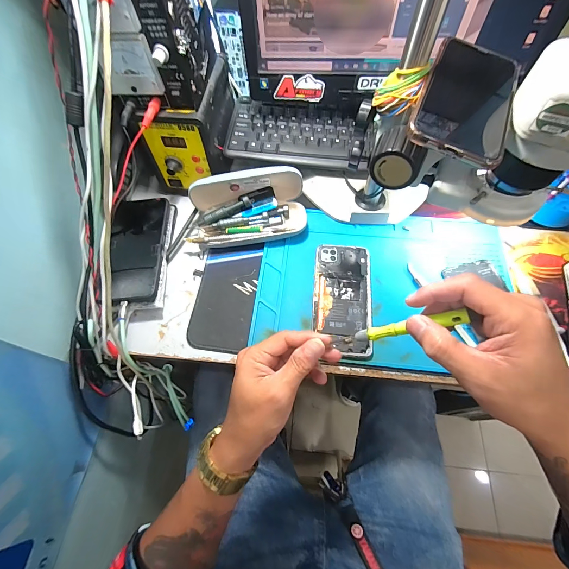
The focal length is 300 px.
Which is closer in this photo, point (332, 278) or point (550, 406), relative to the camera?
point (550, 406)

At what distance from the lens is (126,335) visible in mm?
385

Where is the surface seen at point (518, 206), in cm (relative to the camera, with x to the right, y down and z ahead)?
(25.1, -8.4, 32.4)

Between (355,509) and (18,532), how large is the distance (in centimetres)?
41.6

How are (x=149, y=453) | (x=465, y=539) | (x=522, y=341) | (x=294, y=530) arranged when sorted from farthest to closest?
(x=465, y=539)
(x=149, y=453)
(x=294, y=530)
(x=522, y=341)

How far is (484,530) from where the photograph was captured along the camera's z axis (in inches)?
34.31

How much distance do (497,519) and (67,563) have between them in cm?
104.4

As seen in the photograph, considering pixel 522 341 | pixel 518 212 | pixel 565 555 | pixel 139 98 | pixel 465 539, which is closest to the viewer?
pixel 522 341

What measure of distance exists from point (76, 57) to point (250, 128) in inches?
10.15

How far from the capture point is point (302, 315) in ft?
1.309

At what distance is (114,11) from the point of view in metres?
0.283

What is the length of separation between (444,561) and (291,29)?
0.711m

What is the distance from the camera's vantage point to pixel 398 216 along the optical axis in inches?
18.29

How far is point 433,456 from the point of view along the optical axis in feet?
1.519

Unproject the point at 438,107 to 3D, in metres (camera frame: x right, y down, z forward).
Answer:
(0.237, -0.273, 0.464)

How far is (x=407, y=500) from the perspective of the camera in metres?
0.428

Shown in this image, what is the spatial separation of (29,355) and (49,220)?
153mm

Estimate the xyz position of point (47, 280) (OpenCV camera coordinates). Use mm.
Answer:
(-275, -5, 350)

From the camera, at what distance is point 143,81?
348 mm

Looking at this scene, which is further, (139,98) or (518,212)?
(139,98)

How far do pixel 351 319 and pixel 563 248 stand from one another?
12.90 inches

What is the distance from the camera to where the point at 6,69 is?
0.950 ft

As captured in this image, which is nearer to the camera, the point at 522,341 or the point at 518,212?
the point at 522,341
